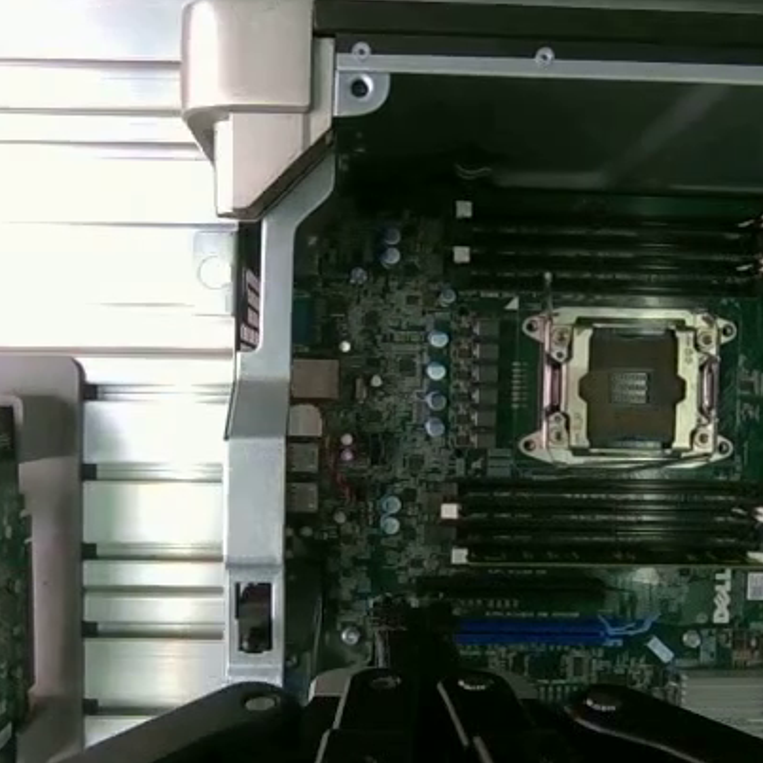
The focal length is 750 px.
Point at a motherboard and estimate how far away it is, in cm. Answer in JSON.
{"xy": [610, 426], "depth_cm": 35.2}
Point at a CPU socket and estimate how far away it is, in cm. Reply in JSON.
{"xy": [627, 373], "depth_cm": 35.1}
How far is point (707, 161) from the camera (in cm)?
30.8
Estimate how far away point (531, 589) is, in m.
0.353
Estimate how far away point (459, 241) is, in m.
0.340
